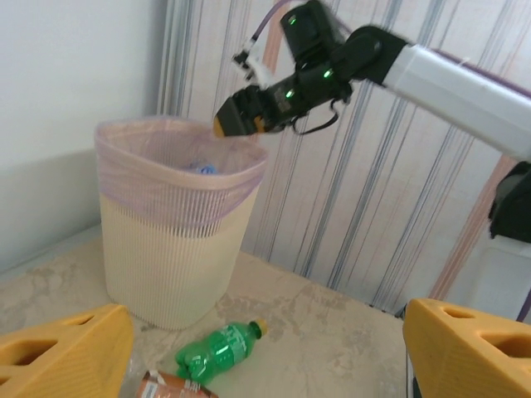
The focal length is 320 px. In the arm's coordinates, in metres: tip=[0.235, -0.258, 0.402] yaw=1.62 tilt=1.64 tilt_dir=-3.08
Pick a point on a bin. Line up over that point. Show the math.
Bin: pixel (174, 220)
Where the gripper would land: below the picture
Gap right in the picture ≈ -0.096 m
Gap up in the picture ≈ 0.332 m
Picture right, in the arm's axes = (cos(yaw), sin(yaw)) = (cos(1.62), sin(1.62)) = (-0.049, 0.999)
Picture up, in the arm's axes = (-sin(yaw), cos(yaw)) = (-0.999, -0.049)
Move = gap right × picture right + gap up × picture up = -0.096 × (-0.049, 0.999) + 0.332 × (-0.999, -0.049) = (-0.327, -0.112) m
Goal = tip + move = (0.235, -0.258) + (-0.327, -0.112) = (-0.092, -0.370) m
Length of the move = √((-0.327)² + (-0.112)²) = 0.346 m
Already lined up (within 0.02 m)? 0.346 ≥ 0.02, so no
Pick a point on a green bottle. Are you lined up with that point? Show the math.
Green bottle: pixel (202, 360)
Where the gripper would land: below the picture
Gap right in the picture ≈ -0.021 m
Gap up in the picture ≈ 0.260 m
Picture right, in the arm's axes = (cos(yaw), sin(yaw)) = (cos(1.62), sin(1.62)) = (-0.049, 0.999)
Picture up, in the arm's axes = (-sin(yaw), cos(yaw)) = (-0.999, -0.049)
Move = gap right × picture right + gap up × picture up = -0.021 × (-0.049, 0.999) + 0.260 × (-0.999, -0.049) = (-0.259, -0.034) m
Goal = tip + move = (0.235, -0.258) + (-0.259, -0.034) = (-0.024, -0.292) m
Length of the move = √((-0.259)² + (-0.034)²) = 0.261 m
Lined up (within 0.02 m)? 0.261 ≥ 0.02, so no
